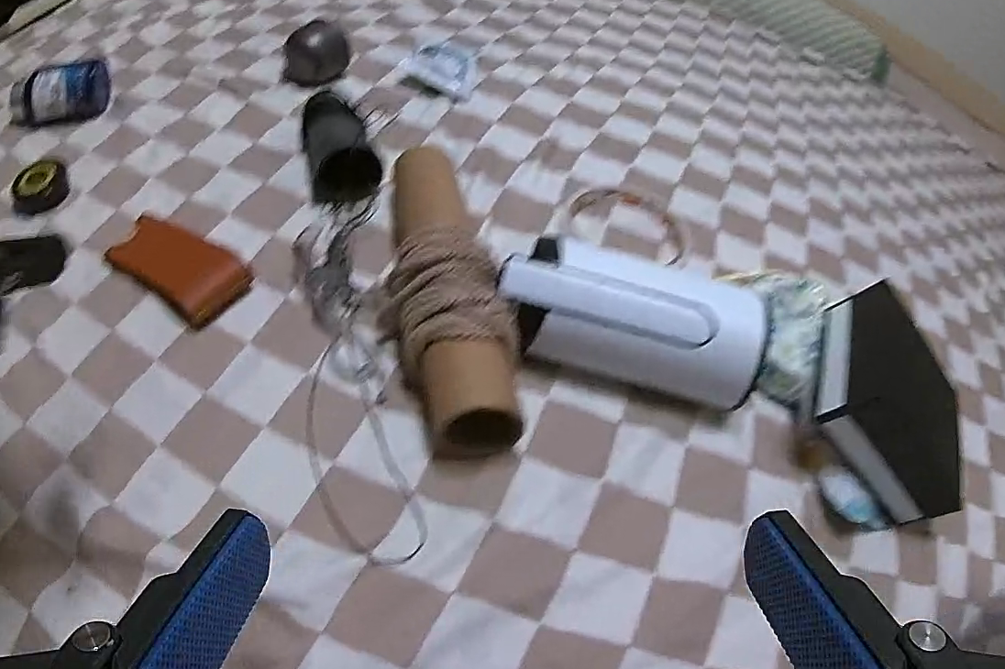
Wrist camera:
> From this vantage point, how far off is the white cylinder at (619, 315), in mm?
265mm
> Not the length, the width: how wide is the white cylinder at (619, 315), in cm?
6.1cm
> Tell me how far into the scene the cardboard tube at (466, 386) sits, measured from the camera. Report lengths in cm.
23.3cm
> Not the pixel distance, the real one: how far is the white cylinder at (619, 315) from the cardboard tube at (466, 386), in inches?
3.3in
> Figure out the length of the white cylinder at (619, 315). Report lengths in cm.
13.5cm
